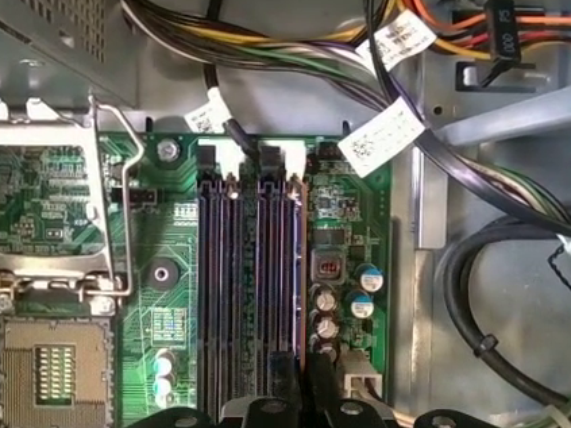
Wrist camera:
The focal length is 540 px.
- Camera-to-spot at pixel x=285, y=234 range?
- 7.1 in
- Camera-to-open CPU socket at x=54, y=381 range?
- 7.4 in
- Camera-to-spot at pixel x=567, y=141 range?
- 7.9 in
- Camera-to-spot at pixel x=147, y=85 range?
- 7.6 in
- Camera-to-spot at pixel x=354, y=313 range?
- 7.3 in
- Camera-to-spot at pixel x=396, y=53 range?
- 6.4 in
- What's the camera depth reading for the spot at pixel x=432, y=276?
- 8.0 in
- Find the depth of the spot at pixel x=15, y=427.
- 7.4 in
